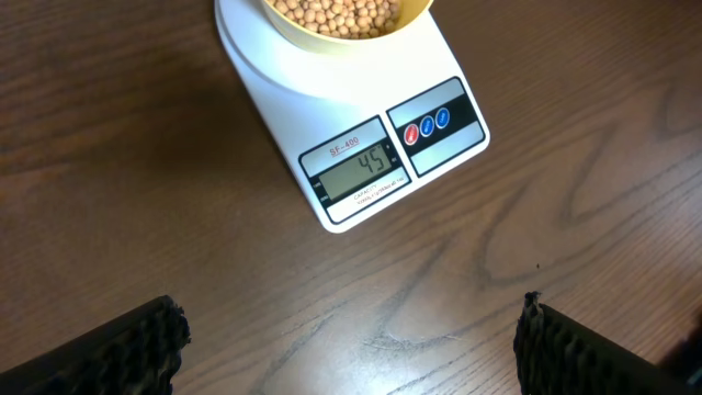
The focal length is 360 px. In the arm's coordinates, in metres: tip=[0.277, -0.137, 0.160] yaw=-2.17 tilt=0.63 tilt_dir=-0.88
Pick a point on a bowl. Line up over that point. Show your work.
Bowl: pixel (323, 44)
Spot straight below the gripper: (307, 275)
Gap right in the image ≈ 0.000 m
Gap up in the image ≈ 0.135 m
Image right, in the arm's axes = (cos(yaw), sin(yaw)) = (cos(-2.17), sin(-2.17)) = (-0.564, -0.826)
Image up, in the arm's axes = (-sin(yaw), cos(yaw)) = (0.826, -0.564)
Move = gap right × image right + gap up × image up = 0.000 × (-0.564, -0.826) + 0.135 × (0.826, -0.564) = (0.112, -0.076) m
Target = tip + move = (0.277, -0.137) + (0.112, -0.076) = (0.389, -0.213) m
Distance to move = √(0.112² + (-0.076)²) = 0.135 m
Lined up before the move (within 0.02 m)? 0.135 ≥ 0.02, so no
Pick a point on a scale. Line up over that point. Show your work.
Scale: pixel (374, 120)
Spot straight below the gripper: (307, 275)
Gap right in the image ≈ 0.043 m
Gap up in the image ≈ 0.112 m
Image right, in the arm's axes = (cos(yaw), sin(yaw)) = (cos(-2.17), sin(-2.17)) = (-0.564, -0.826)
Image up, in the arm's axes = (-sin(yaw), cos(yaw)) = (0.826, -0.564)
Move = gap right × image right + gap up × image up = 0.043 × (-0.564, -0.826) + 0.112 × (0.826, -0.564) = (0.068, -0.099) m
Target = tip + move = (0.277, -0.137) + (0.068, -0.099) = (0.345, -0.236) m
Distance to move = √(0.068² + (-0.099)²) = 0.120 m
Lined up before the move (within 0.02 m)? 0.120 ≥ 0.02, so no
